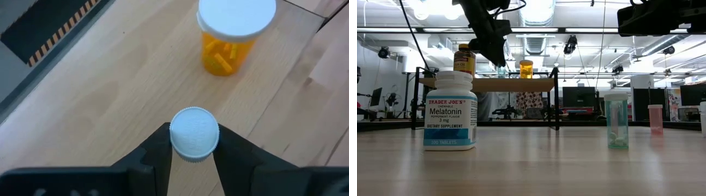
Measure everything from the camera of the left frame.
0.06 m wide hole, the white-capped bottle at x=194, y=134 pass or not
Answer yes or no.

yes

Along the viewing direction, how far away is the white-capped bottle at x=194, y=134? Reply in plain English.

The white-capped bottle at x=194, y=134 is at a depth of 0.088 m.

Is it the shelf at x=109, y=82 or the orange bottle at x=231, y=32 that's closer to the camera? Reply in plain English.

Depth-wise, of the shelf at x=109, y=82 and the orange bottle at x=231, y=32, the nearer is the orange bottle.

